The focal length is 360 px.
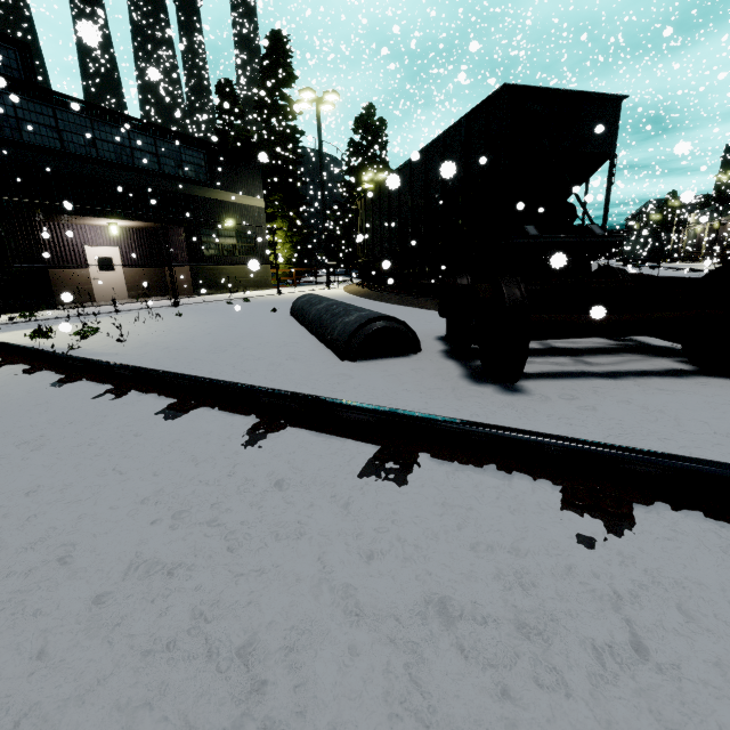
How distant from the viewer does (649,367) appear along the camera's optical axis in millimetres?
3633

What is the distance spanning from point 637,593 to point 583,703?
1.29 feet

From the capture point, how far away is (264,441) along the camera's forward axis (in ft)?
6.73

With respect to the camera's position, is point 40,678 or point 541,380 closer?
point 40,678

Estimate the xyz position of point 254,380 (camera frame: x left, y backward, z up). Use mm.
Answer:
(1026, -3402, -144)

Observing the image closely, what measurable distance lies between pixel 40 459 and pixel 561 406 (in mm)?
3340

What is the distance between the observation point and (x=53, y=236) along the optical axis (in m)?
15.3

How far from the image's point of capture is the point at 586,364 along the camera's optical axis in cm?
384

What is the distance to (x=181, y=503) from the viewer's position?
1.58 metres

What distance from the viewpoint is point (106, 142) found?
49.6 ft

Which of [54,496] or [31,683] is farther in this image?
[54,496]

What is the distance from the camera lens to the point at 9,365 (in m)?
4.17

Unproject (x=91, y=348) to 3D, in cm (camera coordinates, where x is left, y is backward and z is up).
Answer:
(433, -579, 26)

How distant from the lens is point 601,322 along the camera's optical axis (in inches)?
128

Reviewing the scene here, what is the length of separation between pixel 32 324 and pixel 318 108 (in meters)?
17.3

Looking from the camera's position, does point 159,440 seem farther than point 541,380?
No

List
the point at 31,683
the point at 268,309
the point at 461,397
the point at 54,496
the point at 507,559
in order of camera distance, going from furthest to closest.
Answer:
the point at 268,309 → the point at 461,397 → the point at 54,496 → the point at 507,559 → the point at 31,683

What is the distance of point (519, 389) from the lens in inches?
124

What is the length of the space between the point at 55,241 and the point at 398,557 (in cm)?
2023

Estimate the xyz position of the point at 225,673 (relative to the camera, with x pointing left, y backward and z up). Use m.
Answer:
(0.34, -0.89, -0.75)

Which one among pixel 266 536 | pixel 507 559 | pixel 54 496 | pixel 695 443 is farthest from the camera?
pixel 695 443

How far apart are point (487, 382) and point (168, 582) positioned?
286cm

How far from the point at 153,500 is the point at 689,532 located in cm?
207
